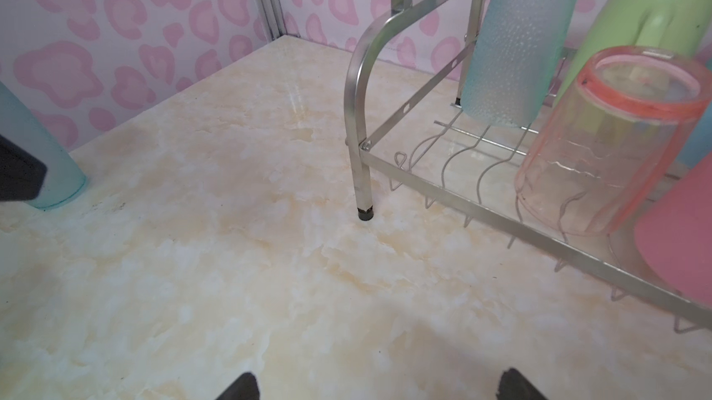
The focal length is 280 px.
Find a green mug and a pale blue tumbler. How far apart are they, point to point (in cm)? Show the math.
Green mug: pixel (657, 12), depth ≈ 19.7 cm
Pale blue tumbler: pixel (532, 3), depth ≈ 21.1 cm
Gap across the image ≈ 8.2 cm
Depth gap = 21.1 - 19.7 = 1.4 cm
Distance = √(gap across the image² + depth gap²) = √(8.2² + 1.4²) = 8.3 cm
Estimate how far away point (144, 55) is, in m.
0.48
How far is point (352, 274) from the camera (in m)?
0.26
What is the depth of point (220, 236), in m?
0.29
